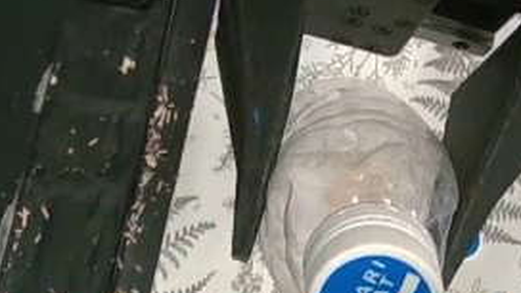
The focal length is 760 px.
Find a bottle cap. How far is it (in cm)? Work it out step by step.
Pixel: (374, 290)
Endpoints: (307, 287), (443, 287)
Apparent size = 443 - 307 = 136 px
Actual size ~ 2.8 cm
Distance = focal length * actual size / apparent size = 760 * 2.8 / 136 = 15.6 cm
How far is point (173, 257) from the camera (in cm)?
44.6
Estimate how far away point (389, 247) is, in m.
0.155
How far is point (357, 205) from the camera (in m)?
0.176
